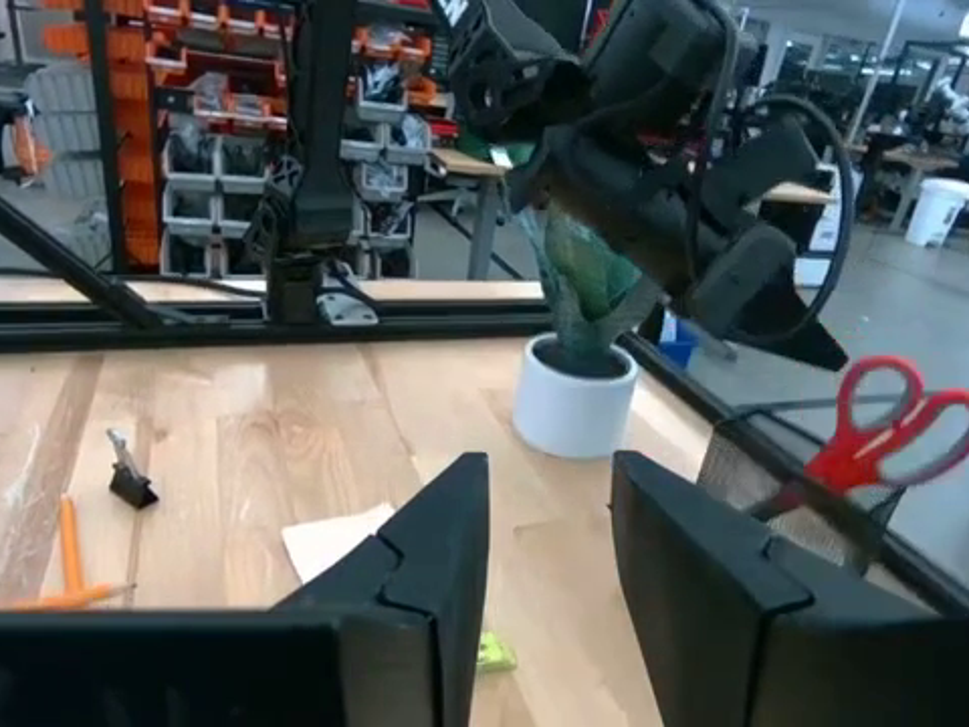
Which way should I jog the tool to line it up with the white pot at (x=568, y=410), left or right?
Right

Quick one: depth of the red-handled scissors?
14.5 in

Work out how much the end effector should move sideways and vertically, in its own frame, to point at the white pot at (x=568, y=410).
2.2 in right, 6.3 in down

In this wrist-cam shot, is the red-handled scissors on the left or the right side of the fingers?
Right

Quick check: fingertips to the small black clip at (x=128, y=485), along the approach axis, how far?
10.8 in

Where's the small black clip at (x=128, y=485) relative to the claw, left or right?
Left

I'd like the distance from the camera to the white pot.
20.6 in

